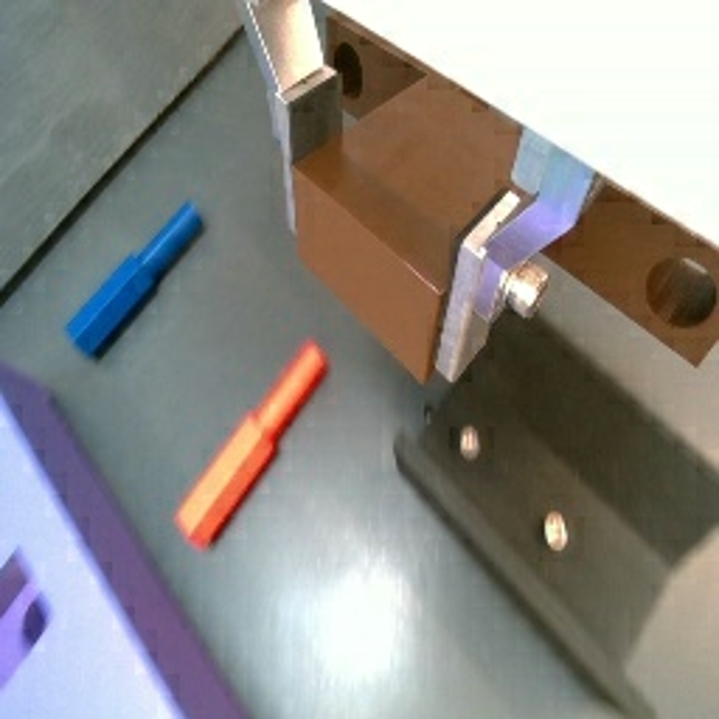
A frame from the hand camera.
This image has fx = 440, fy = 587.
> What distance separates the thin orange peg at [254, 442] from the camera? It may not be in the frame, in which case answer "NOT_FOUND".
About 23.5 centimeters.
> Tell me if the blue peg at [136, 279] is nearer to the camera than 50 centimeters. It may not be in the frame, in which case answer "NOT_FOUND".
Yep.
